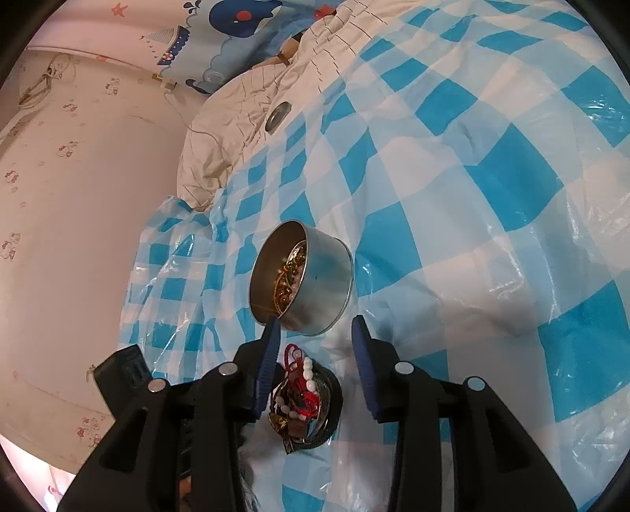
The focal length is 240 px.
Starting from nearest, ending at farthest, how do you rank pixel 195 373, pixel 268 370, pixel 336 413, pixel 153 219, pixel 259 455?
pixel 268 370, pixel 336 413, pixel 259 455, pixel 195 373, pixel 153 219

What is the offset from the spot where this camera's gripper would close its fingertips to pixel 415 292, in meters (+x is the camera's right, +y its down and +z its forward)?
(0.058, -0.019, 0.007)

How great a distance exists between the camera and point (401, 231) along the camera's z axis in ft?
0.51

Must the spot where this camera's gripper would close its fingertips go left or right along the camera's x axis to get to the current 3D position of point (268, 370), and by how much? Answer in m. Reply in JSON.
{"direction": "left", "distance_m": 0.021}

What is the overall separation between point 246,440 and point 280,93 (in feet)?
2.67

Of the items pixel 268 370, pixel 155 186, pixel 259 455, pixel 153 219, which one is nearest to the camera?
pixel 268 370

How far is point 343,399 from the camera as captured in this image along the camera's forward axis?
0.16 m

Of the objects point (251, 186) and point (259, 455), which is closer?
point (259, 455)

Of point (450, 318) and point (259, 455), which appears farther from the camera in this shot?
point (259, 455)

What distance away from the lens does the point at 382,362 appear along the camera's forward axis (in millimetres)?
85

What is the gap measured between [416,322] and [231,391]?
10.7 cm

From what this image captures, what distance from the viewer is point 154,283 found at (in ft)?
1.64

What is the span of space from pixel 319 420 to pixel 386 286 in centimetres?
11.4

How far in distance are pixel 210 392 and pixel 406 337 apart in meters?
0.11

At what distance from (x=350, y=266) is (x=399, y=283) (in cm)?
6.2

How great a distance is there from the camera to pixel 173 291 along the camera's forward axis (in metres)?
0.47

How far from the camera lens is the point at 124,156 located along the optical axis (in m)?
0.78

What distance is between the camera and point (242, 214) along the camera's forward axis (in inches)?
16.08

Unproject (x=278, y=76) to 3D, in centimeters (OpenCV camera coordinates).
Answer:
(-13.6, -66.4, 66.0)

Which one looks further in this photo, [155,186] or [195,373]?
[155,186]

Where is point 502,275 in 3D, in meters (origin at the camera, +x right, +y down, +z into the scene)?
(0.100, 0.006, 0.102)

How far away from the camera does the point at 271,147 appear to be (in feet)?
1.56

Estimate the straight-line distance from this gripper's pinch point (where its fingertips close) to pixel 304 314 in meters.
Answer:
0.05

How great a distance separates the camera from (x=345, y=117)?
25.3 centimetres

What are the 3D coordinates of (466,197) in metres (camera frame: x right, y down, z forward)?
(0.092, -0.041, 0.125)

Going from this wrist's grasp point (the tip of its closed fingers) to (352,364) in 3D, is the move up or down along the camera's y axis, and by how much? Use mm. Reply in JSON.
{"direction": "down", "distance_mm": 39}

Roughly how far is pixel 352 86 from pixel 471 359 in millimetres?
345
